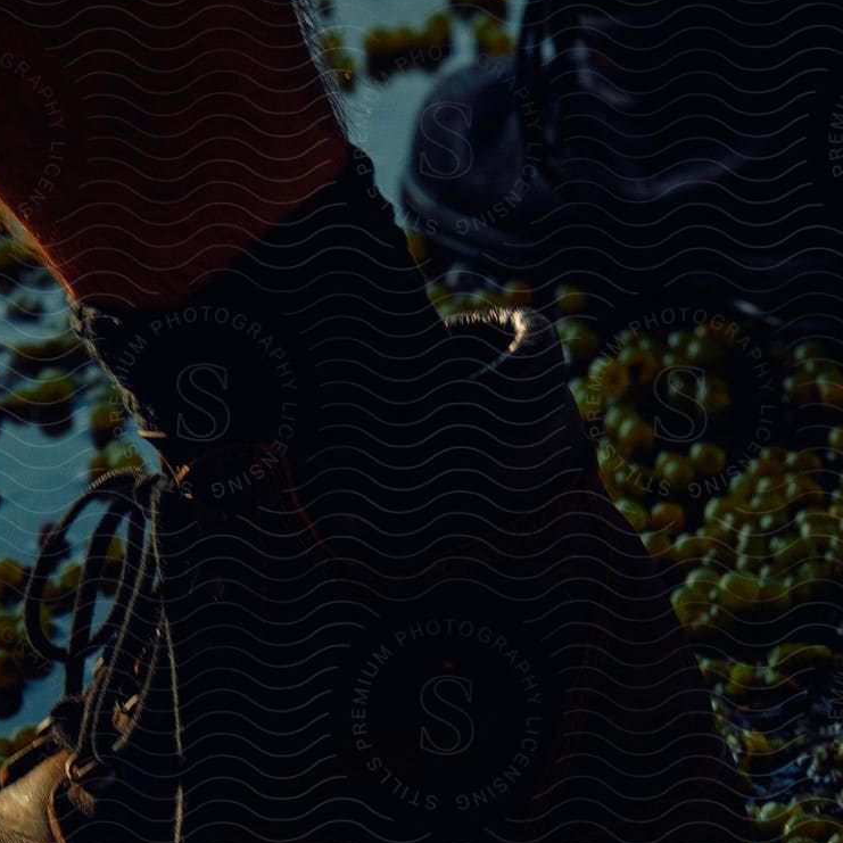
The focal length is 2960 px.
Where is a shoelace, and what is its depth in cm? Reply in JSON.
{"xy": [113, 631], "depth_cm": 87.4}
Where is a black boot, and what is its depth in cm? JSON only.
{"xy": [274, 744], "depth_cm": 82.4}
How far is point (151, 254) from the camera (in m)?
0.79
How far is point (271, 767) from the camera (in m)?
0.82
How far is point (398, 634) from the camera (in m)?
0.82
